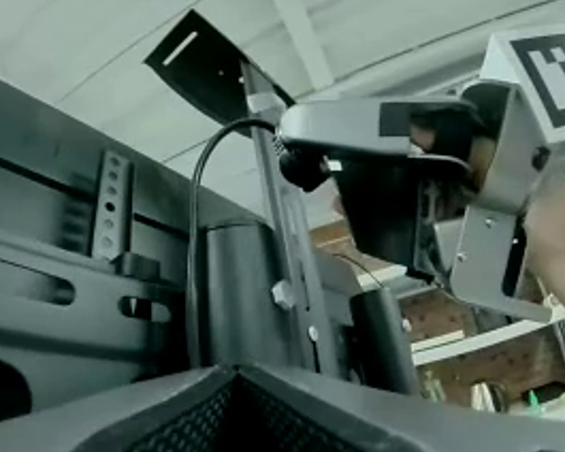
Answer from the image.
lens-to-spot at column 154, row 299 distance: 0.15 m.
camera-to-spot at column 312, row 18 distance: 1.42 m.
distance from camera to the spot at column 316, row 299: 0.29 m.
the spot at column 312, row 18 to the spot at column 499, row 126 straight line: 1.60 m.
